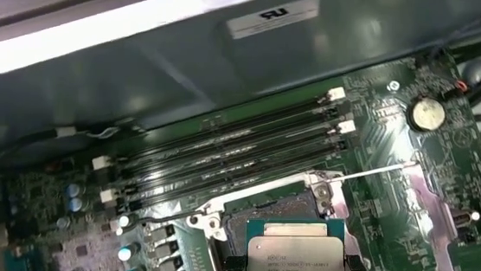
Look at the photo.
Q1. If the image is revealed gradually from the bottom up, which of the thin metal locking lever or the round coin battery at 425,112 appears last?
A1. the round coin battery

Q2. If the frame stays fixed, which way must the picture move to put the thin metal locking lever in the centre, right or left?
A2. left

